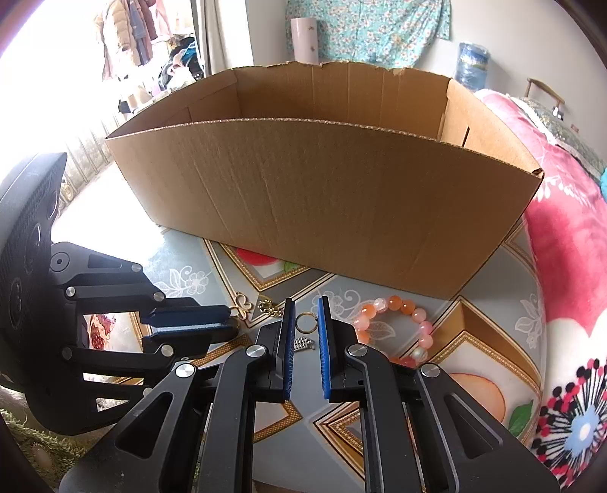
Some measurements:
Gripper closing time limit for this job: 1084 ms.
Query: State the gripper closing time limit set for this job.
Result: 1084 ms
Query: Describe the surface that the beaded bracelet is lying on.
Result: A grey patterned covering with diamond and flower designs.
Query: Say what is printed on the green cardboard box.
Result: The box is brown, with no visible print.
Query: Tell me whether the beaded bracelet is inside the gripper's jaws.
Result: No, it's lying to the right of them.
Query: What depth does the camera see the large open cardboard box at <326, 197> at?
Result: about 0.110 meters
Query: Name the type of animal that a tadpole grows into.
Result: A tadpole grows into an amphibian such as a frog or toad.
